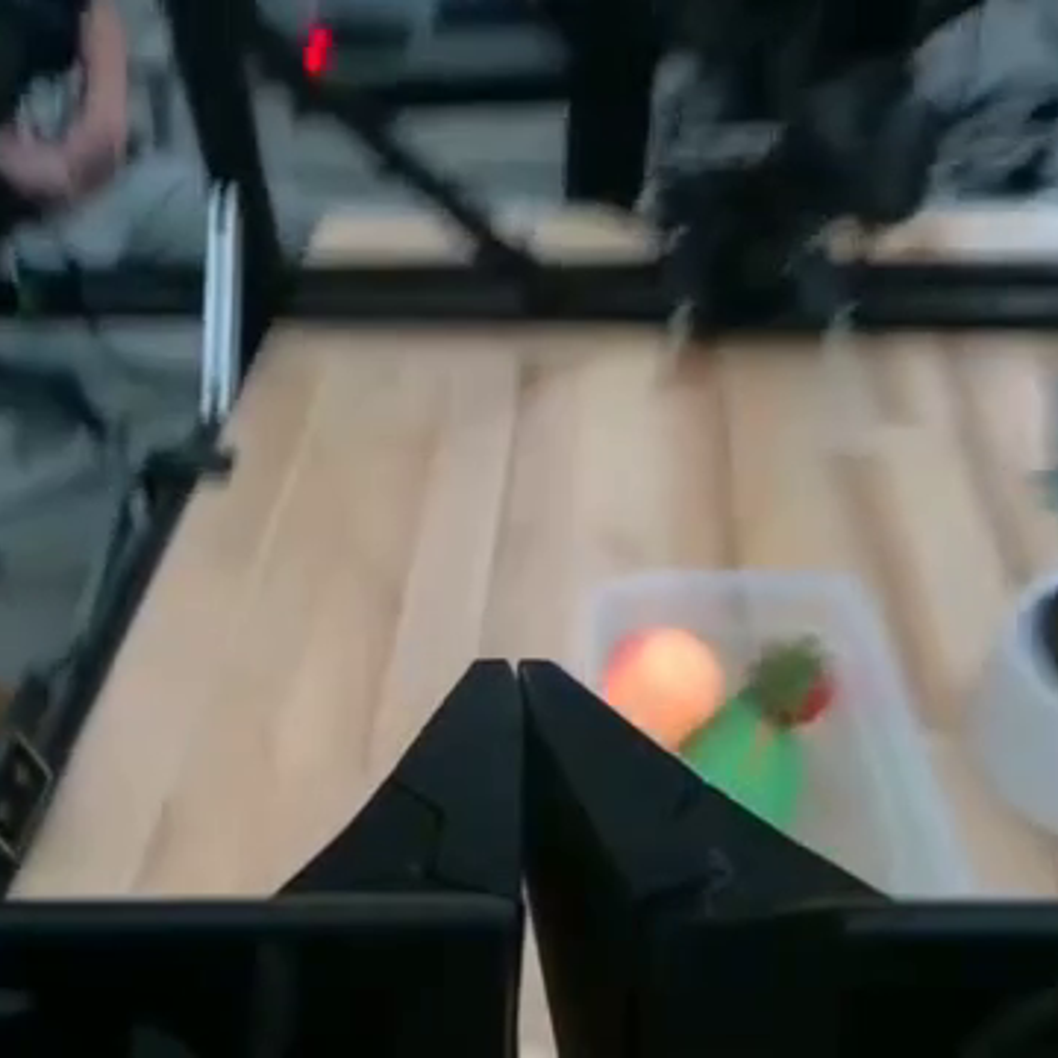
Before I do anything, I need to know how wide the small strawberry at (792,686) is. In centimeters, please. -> 3.4 cm
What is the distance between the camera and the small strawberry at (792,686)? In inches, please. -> 15.8 in
